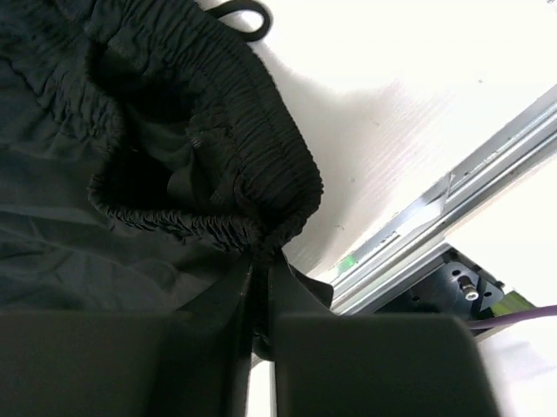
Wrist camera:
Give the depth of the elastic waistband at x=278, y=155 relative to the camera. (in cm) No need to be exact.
17
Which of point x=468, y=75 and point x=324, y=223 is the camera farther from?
point x=324, y=223
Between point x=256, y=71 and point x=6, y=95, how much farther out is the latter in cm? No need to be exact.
3
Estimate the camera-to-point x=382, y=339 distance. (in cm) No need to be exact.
3
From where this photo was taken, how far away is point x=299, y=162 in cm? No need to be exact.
17
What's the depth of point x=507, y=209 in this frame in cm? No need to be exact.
23
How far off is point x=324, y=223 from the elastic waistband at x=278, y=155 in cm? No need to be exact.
10
